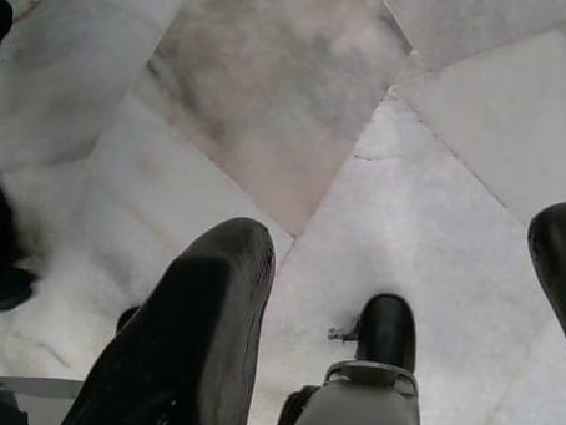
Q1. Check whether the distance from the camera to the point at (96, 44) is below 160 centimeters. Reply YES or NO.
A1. YES.

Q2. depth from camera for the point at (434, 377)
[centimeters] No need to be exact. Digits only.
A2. 61

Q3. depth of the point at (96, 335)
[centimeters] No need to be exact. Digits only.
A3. 70

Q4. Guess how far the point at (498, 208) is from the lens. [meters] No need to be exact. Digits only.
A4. 0.61

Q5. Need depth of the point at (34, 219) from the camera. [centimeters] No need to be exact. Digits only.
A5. 74

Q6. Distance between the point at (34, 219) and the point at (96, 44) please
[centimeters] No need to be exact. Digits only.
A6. 26

